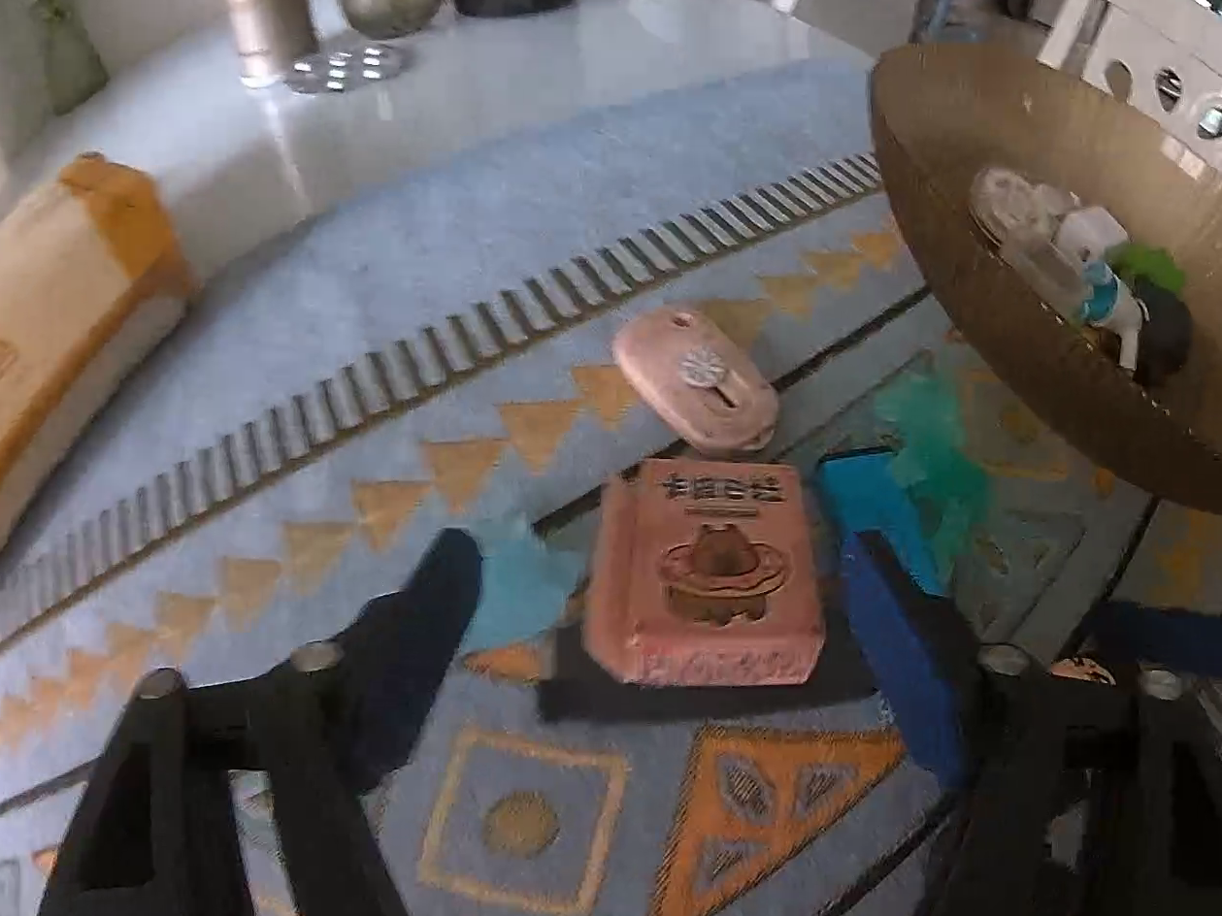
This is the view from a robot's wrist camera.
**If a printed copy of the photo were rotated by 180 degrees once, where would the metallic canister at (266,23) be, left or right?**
right

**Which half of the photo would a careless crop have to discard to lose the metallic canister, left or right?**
left

